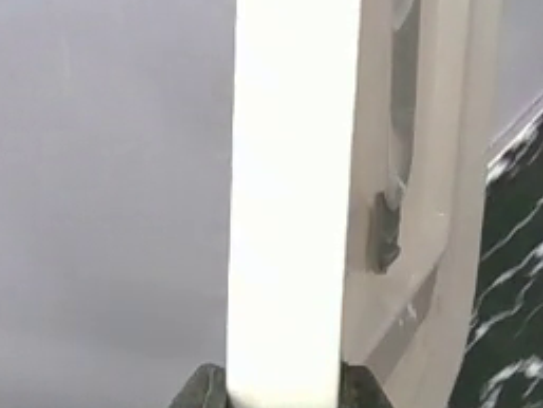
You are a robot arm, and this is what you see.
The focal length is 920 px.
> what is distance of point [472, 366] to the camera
~59.8 centimetres.
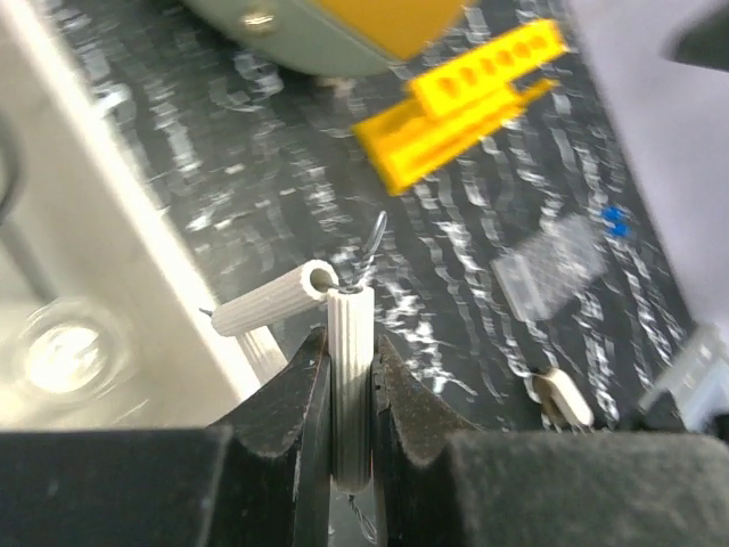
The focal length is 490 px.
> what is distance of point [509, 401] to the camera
~52.6 centimetres.
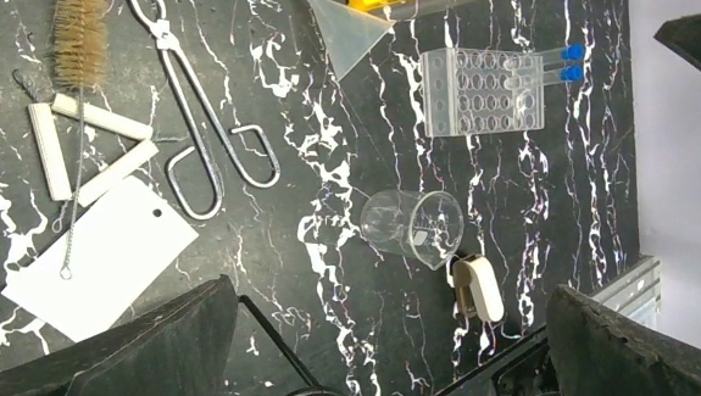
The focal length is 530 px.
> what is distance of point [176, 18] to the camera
~35.6 centimetres.
